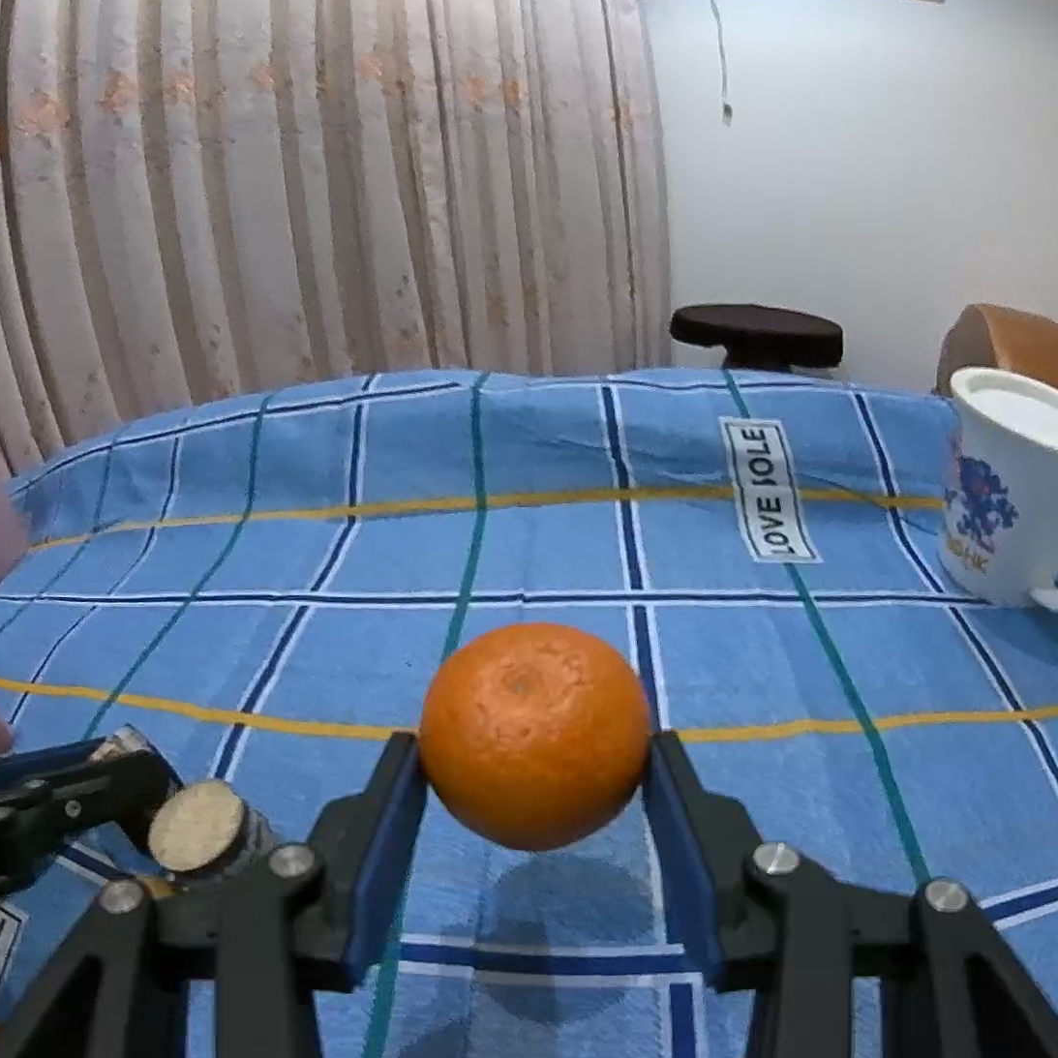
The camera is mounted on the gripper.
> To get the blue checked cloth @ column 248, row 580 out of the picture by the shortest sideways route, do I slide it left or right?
left
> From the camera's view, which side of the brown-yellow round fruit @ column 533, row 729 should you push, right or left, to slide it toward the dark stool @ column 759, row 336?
left
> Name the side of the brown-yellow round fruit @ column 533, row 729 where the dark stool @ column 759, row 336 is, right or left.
right
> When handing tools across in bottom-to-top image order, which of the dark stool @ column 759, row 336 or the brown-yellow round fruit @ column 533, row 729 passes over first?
the brown-yellow round fruit
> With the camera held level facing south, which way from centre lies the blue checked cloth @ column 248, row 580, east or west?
east
